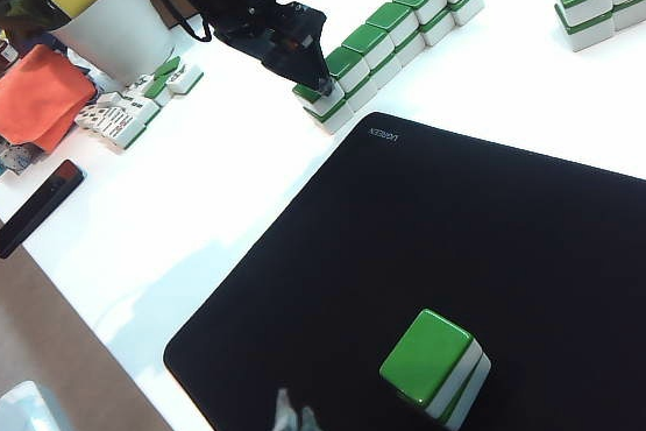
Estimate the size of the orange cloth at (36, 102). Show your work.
Real size: about 15.4 cm
Endpoints: (3, 136), (73, 66)
Size in pixels = sqrt((73 - 3)^2 + (136 - 66)^2) = 99 px
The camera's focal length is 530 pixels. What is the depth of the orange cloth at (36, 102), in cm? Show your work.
Distance = focal length * real size / size in pixels = 530 * 15.4 / 99 = 82.4 cm
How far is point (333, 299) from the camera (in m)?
0.382
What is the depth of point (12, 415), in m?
0.488
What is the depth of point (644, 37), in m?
0.394
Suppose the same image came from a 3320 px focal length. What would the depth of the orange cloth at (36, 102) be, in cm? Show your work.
Distance = focal length * real size / size in pixels = 3320 * 15.4 / 99 = 516.4 cm
